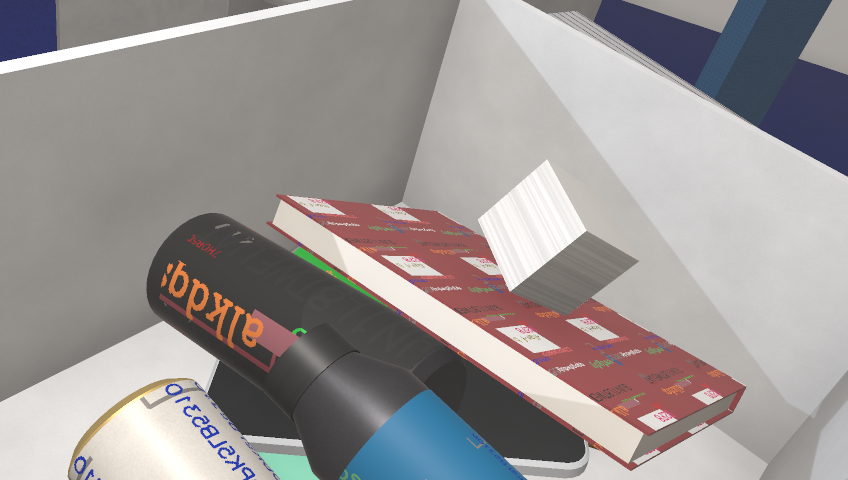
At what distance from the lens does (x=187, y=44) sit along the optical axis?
0.334 m

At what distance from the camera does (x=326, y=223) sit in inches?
12.85

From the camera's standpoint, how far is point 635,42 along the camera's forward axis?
290.9cm

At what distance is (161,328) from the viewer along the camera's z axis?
1.398ft

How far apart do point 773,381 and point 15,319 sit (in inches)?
15.01

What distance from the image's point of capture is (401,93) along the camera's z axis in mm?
487

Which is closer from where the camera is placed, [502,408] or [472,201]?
[502,408]

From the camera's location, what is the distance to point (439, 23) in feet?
1.561

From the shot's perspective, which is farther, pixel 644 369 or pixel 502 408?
pixel 502 408

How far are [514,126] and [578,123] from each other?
44 millimetres

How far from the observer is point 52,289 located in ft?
1.161

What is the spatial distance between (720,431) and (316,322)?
289 millimetres

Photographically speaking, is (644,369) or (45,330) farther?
(45,330)

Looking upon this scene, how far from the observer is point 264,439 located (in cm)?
31.0

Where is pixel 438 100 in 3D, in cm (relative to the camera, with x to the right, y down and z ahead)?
(0.9, -9.0, 51.7)

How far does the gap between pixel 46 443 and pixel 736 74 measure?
6.230 feet

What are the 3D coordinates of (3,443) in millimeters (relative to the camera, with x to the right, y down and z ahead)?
(-185, 89, 353)
